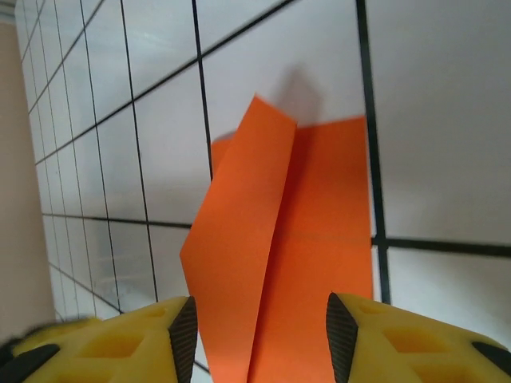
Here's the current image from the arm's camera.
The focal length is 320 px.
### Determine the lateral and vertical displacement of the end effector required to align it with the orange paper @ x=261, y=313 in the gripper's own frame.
Go 0.1 centimeters to the right and 5.8 centimeters down.

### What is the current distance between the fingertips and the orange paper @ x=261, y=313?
Something like 7.9 centimeters.

